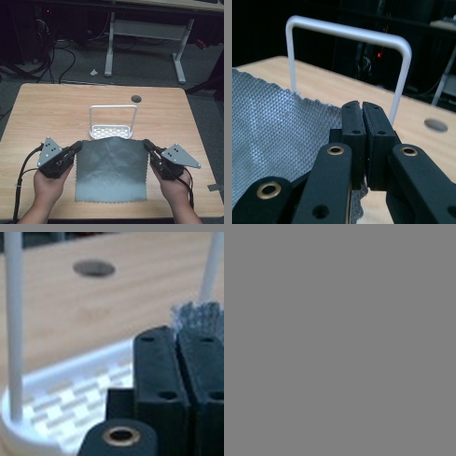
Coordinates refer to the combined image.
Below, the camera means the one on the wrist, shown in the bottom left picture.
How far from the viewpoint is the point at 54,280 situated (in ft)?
1.622

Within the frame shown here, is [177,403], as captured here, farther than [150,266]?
No

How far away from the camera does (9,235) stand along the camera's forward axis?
0.679 ft

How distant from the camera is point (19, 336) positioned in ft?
0.781

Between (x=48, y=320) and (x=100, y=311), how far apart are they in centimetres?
5.3

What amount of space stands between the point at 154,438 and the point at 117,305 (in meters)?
0.392

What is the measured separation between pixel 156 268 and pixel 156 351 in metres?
0.454

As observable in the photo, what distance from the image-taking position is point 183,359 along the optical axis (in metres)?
0.095

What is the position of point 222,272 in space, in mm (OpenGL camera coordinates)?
(137, 88, -550)

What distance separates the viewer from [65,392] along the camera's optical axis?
317 millimetres

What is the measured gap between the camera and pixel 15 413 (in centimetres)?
26.8

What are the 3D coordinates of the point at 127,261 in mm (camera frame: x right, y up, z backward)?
(20, 101, -552)

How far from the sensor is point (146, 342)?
0.349 ft

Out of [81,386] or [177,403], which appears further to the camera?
[81,386]

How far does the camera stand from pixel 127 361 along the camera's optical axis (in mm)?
353

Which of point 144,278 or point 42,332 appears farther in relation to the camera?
point 144,278

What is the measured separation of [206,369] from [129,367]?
25.9 centimetres
